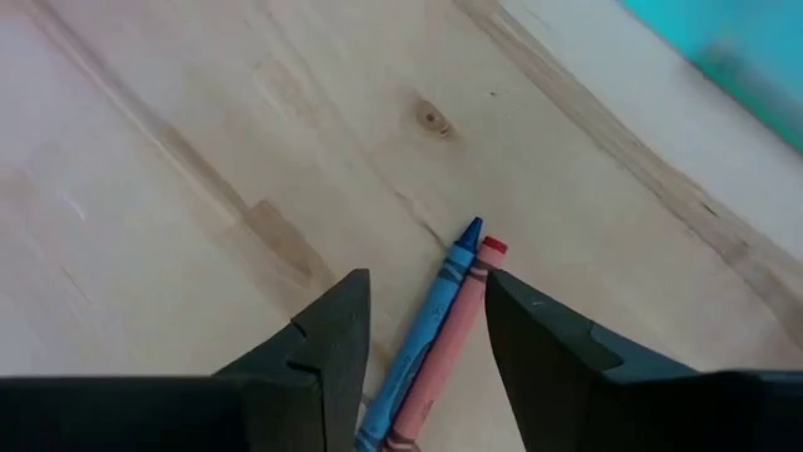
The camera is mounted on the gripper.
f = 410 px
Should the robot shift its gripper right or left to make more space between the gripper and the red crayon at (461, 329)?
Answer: Left.
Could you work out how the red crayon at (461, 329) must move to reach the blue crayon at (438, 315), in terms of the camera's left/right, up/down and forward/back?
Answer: 8 mm to the left, 5 mm up, 1 mm back.
